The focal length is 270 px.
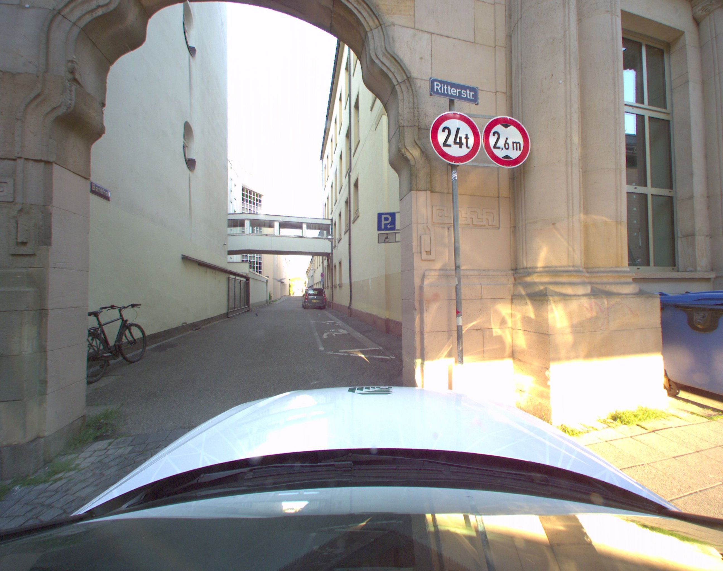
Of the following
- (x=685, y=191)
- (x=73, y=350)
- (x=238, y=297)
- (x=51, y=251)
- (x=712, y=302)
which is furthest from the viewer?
(x=238, y=297)

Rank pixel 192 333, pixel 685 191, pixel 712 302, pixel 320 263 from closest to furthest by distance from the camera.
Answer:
pixel 712 302
pixel 685 191
pixel 192 333
pixel 320 263

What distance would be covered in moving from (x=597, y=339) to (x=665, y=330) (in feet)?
4.39

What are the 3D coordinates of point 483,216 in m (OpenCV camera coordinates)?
(1.48, -0.84, 3.43)

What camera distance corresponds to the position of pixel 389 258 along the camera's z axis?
8007 millimetres

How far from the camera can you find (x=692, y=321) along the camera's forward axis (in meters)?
3.14

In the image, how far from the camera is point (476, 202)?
3.44 metres

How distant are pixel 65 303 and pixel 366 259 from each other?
8.80 metres

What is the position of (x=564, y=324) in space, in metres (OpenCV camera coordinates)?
(2.12, 0.43, 2.90)

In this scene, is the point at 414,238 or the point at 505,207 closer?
the point at 414,238

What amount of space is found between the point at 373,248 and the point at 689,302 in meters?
7.65

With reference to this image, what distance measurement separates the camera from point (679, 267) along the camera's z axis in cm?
442

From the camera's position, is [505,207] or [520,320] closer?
[520,320]

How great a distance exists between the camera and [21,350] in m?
2.21

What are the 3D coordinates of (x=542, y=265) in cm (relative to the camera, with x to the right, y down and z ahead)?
(202, -21, 310)

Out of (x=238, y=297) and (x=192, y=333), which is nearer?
(x=192, y=333)

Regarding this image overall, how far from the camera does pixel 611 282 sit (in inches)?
125

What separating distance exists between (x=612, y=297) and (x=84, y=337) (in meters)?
5.57

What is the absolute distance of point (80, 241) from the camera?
2.60 meters

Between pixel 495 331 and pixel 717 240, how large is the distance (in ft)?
13.6

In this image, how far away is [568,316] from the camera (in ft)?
9.64

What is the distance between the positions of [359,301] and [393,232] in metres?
6.51

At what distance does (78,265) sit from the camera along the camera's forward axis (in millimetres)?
2564
